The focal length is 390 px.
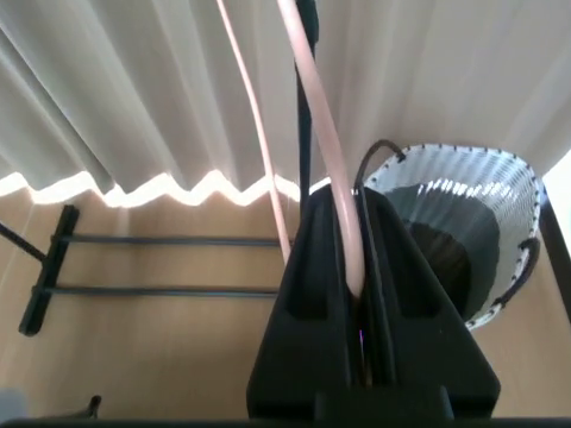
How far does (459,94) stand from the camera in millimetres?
929

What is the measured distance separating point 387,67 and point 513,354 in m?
0.787

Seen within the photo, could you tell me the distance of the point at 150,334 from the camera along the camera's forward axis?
102.9 centimetres

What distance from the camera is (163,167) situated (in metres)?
1.157

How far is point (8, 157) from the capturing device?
3.435 feet

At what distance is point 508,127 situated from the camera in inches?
39.57

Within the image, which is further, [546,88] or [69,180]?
[69,180]

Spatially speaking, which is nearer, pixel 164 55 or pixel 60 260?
pixel 164 55

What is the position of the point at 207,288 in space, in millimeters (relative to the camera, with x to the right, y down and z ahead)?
(-208, 202, 1070)

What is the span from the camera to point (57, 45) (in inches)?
30.25

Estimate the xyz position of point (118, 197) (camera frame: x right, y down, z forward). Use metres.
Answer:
(-0.495, -0.048, 1.195)

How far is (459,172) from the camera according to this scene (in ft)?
2.662

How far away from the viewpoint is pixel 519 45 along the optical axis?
784 mm

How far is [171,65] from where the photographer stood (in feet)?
2.728

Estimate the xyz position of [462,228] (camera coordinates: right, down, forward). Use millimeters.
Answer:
(433, 36, 907)

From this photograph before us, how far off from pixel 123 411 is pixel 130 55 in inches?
32.08

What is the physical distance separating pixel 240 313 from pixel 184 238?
271 millimetres

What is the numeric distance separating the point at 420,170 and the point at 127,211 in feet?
2.768

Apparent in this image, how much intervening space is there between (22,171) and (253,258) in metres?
0.668

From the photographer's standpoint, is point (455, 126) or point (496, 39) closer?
point (496, 39)

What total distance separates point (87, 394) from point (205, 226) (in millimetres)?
506
